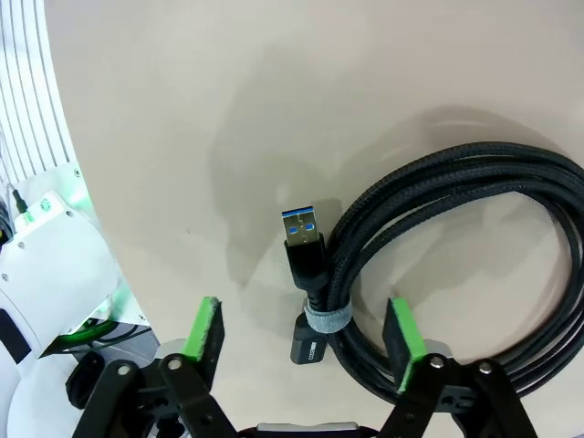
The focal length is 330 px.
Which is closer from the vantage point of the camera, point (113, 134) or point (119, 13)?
point (119, 13)

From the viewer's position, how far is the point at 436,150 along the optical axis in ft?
0.372

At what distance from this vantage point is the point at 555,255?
12.0 cm

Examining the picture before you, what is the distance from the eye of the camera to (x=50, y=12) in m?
0.112

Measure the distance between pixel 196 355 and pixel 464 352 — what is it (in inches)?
5.51

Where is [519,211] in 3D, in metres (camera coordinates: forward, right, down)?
(0.116, 0.094, -0.006)

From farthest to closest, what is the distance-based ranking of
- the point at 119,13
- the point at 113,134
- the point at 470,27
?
the point at 113,134 → the point at 119,13 → the point at 470,27

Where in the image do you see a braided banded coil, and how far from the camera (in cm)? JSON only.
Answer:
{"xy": [475, 169], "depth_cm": 10.2}

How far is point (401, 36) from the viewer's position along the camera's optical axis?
0.319 ft

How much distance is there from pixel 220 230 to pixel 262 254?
2.2 cm

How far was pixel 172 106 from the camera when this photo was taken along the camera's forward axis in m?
0.127

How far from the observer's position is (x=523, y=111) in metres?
0.098

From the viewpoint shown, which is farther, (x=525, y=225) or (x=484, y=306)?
(x=484, y=306)

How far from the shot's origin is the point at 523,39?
85mm

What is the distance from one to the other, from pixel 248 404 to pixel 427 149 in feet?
0.695

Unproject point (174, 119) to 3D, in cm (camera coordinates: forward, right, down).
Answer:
(12.9, -5.0, -4.5)

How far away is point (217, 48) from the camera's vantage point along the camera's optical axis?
0.368 feet

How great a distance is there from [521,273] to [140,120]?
0.188 meters
